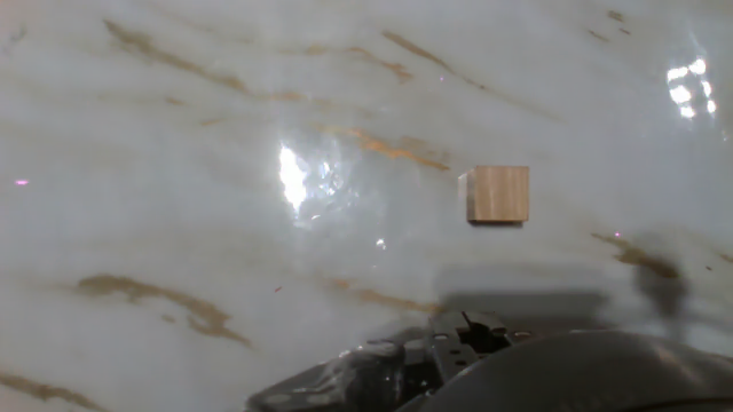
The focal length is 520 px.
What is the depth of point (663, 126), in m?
0.32
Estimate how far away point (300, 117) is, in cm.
31.7
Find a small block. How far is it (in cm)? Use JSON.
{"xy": [498, 193], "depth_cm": 28.4}
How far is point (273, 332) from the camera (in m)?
0.31
